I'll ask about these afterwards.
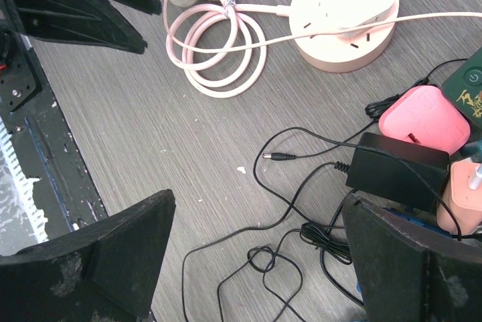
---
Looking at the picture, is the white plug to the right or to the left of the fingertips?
right
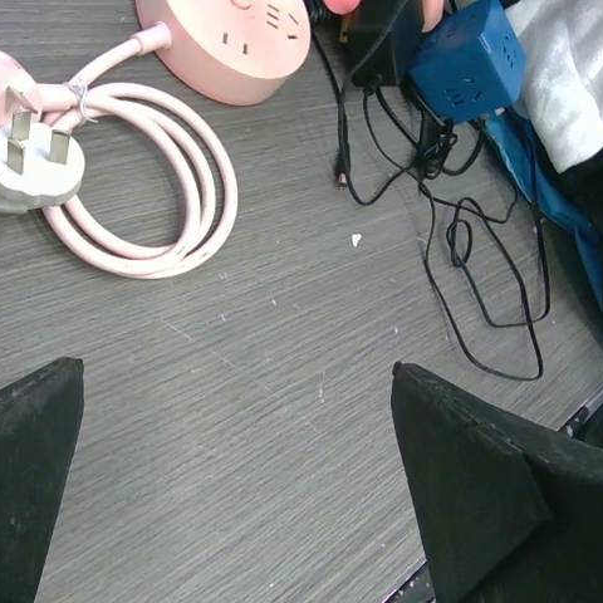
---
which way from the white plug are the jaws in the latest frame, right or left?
right
